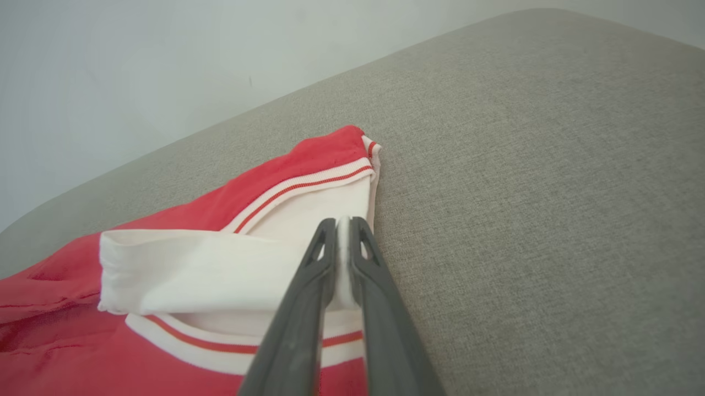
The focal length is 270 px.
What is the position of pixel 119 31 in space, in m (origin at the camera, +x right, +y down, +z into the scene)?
(-0.412, -0.330, 0.451)

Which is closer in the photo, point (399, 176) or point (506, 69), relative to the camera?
point (399, 176)

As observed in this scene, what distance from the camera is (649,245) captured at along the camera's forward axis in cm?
11.1

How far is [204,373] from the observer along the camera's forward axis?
126 millimetres

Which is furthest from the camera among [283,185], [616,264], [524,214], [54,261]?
[54,261]

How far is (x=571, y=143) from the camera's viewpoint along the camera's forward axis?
156mm

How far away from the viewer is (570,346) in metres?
0.101

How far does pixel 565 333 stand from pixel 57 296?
30.3cm

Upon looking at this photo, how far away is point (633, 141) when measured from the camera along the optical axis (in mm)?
144

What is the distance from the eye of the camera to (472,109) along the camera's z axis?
0.202 meters

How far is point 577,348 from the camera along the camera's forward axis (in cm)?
10.0

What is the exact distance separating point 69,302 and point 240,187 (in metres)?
0.146

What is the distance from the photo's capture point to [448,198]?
157mm

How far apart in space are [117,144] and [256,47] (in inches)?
15.58

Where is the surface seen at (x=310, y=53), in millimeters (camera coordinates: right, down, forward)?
(-80, -308, 499)

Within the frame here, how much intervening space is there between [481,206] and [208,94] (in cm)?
58.2

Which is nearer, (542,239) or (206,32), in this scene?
(542,239)

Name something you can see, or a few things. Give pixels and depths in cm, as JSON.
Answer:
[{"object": "white sleeve", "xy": [231, 270], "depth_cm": 13.3}]
